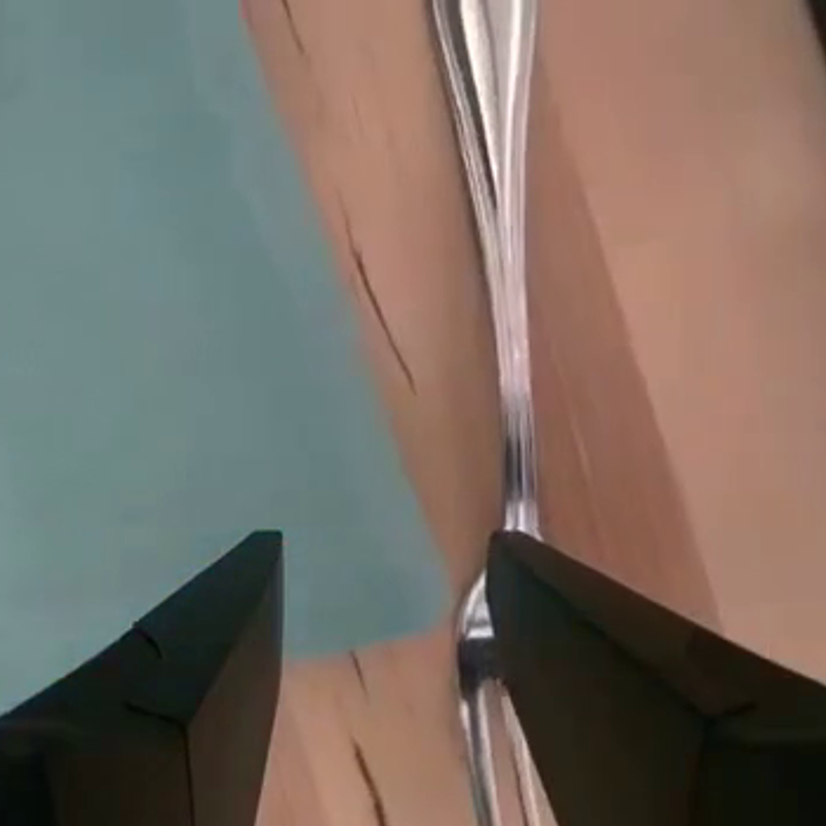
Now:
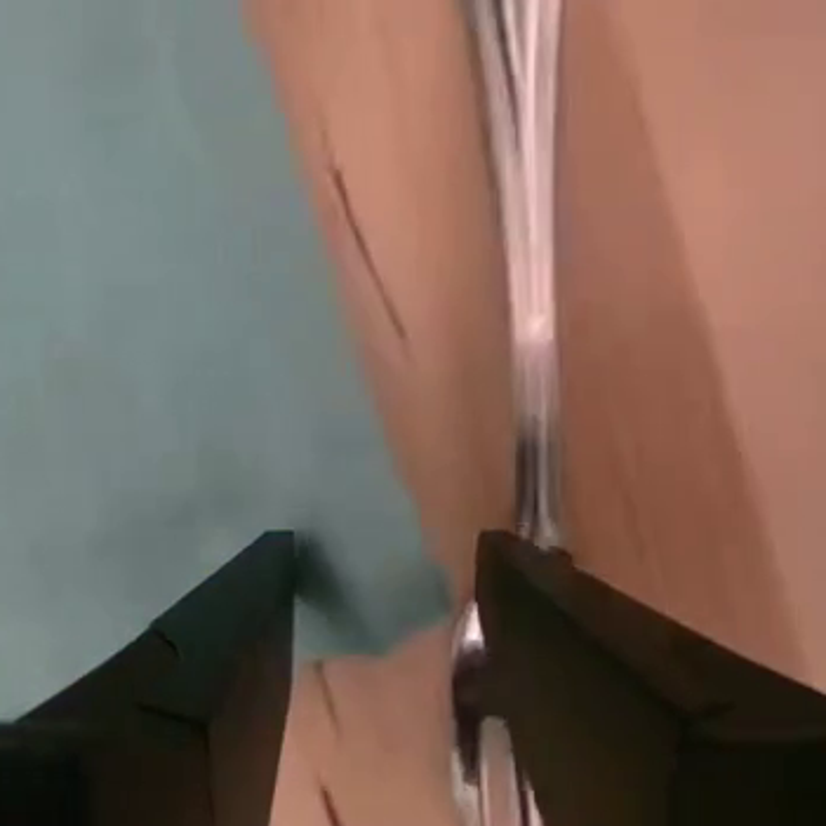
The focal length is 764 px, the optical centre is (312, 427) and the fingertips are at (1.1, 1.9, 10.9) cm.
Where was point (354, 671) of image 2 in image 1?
[377, 647]
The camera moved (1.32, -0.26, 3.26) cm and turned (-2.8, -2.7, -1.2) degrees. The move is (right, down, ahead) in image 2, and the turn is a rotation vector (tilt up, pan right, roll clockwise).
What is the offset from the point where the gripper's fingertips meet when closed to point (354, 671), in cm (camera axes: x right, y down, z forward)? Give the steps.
Same point in image 1: (377, 647)
Lens distortion: small
Corrected for the turn = (377, 647) rotated by (2.8, 2.7, 1.2) degrees = (408, 610)
Parallax in y = 610 - 671 = -61 px
Pixels from centre = 610 - 427 = 183 px
Depth = (focal length * move down - pixels from centre * move ahead) / parallax = (764 * (-0.26) - 183 * 3.26) / (-61) = (-198.64 - 596.58) / (-61) = -795.22 / (-61) = 13.0 cm
Right of the camera = (x - centre x) * depth / focal length = (354 - 312) * 13.0 / 764 = 0.7 cm
Down from the camera = (y - centre y) * depth / focal length = (671 - 427) * 13.0 / 764 = 4.2 cm
Offset = (right, down, depth) - fingertips = (0.7, 4.2, 13.0) - (1.1, 1.9, 10.9) = (-0.4, 2.3, 2.1) cm
Between the fingers? no
